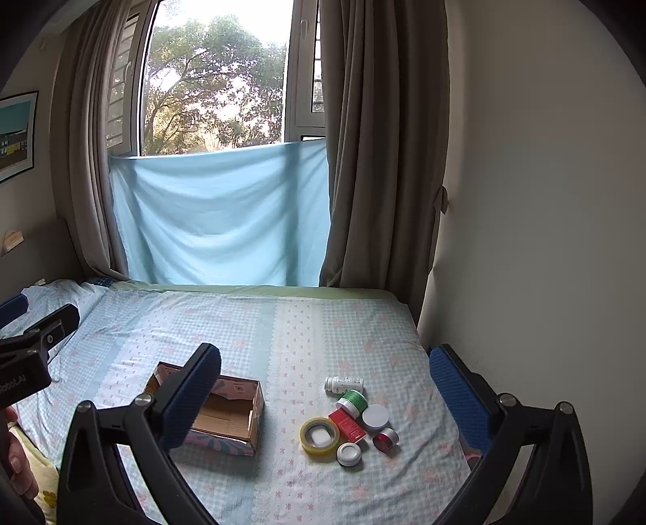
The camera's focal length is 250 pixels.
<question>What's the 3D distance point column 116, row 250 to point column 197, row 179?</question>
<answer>Close to 675mm.</answer>
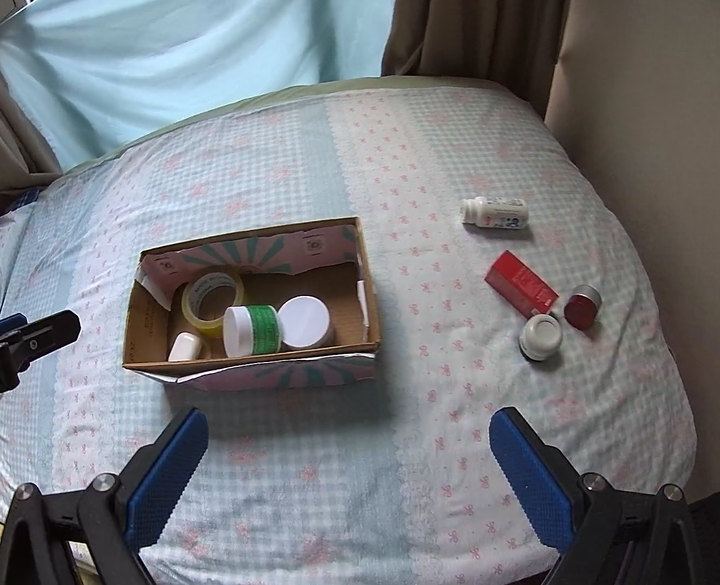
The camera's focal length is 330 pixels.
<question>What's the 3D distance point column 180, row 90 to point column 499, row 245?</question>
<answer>Close to 1028mm.</answer>
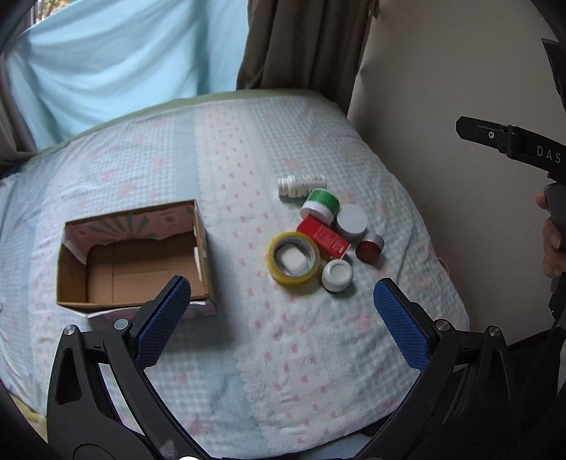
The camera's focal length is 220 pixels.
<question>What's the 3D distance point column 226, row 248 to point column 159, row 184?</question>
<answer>Close to 242mm.</answer>
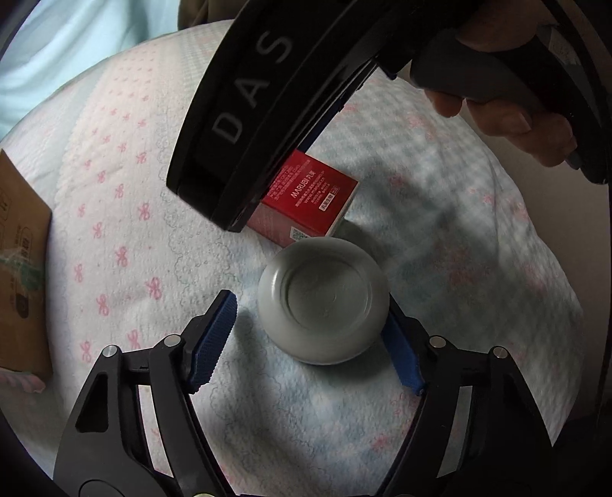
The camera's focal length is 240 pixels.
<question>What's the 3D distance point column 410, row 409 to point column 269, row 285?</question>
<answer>Close to 104mm.</answer>
